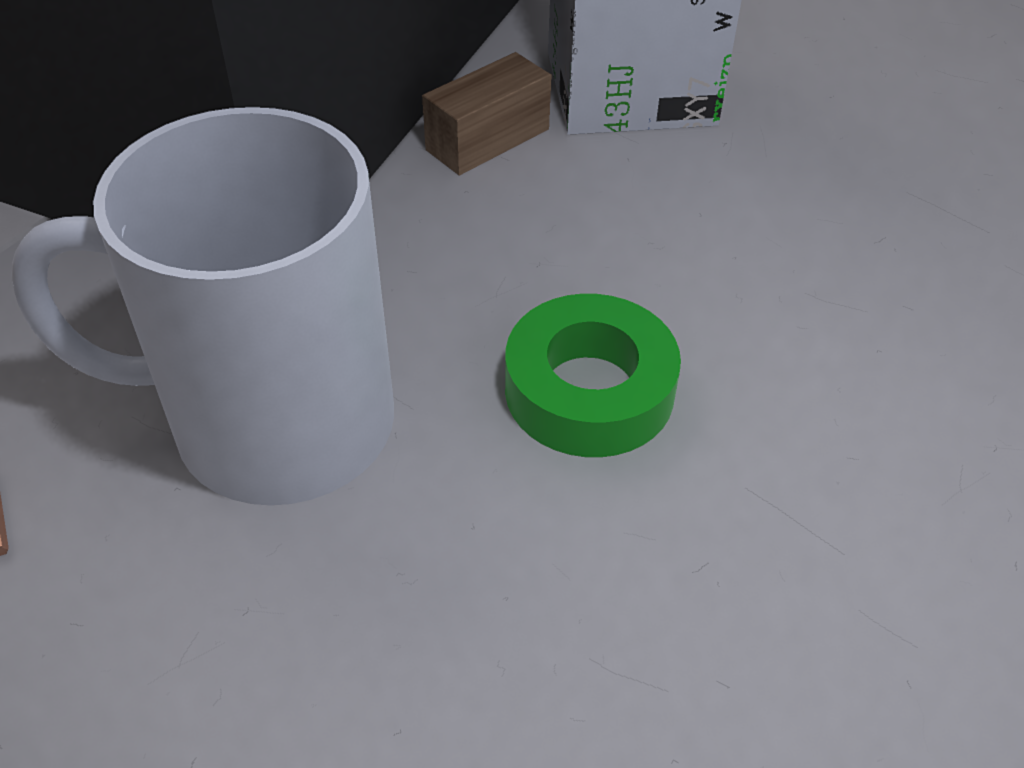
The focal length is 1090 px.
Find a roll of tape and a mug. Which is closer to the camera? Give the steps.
Roll of tape: pixel (584, 410), depth ≈ 36.1 cm
Mug: pixel (247, 339), depth ≈ 29.9 cm
Depths: 29.9 < 36.1
Answer: mug
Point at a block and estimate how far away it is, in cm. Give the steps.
Location: (486, 112)
Opposite edges: (425, 143), (550, 80)
Size in pixels = √((550 - 425)² + (143 - 80)²) = 140 px
Actual size ≈ 6.1 cm
Distance from the camera = focal length · actual size / size in pixels = 1090 · 6.1 / 140 = 47.5 cm
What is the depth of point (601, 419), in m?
0.359
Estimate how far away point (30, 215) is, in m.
0.449
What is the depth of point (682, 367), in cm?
40.0
